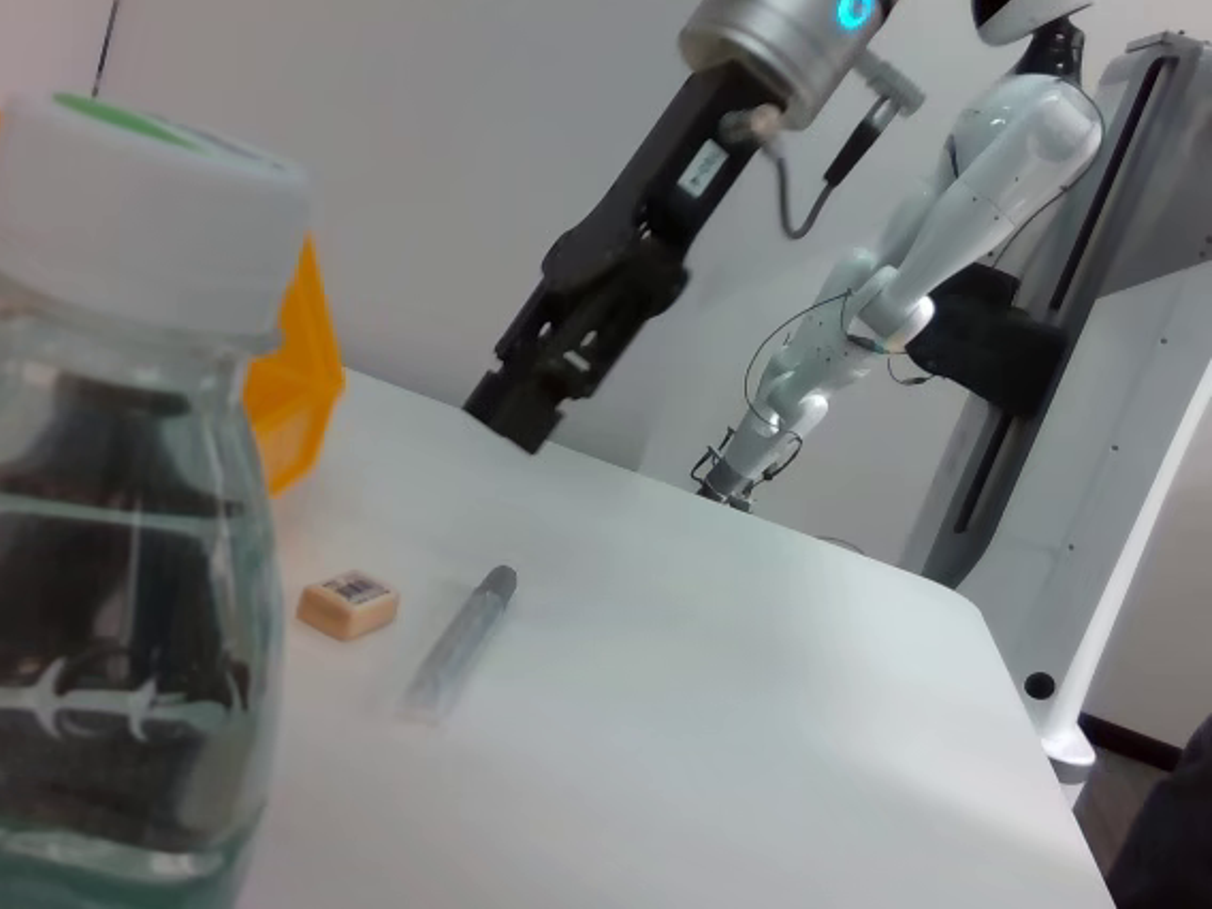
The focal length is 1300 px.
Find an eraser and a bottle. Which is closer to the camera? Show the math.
Eraser: pixel (351, 604), depth ≈ 44.6 cm
Bottle: pixel (67, 600), depth ≈ 12.8 cm
Compare the depths: 12.8 < 44.6
Closer to the camera: bottle
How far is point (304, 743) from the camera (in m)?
0.376
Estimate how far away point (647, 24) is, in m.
0.768
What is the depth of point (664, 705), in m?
0.476
